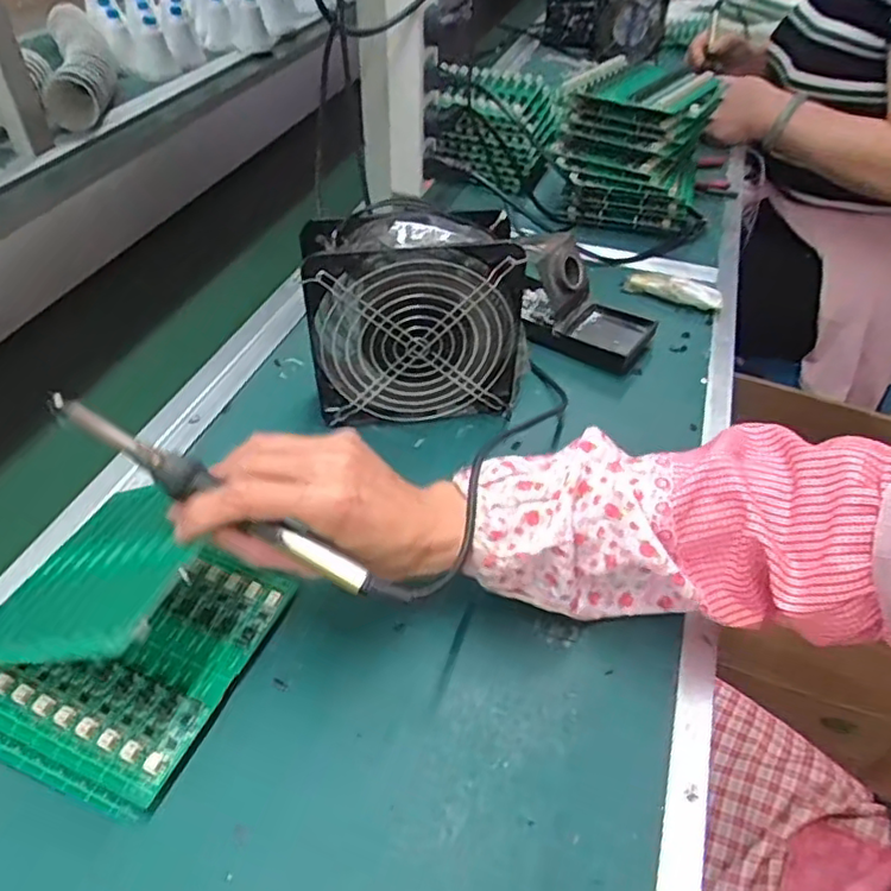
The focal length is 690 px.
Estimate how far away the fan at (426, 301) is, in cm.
50.4
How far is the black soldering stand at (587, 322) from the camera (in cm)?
59.7
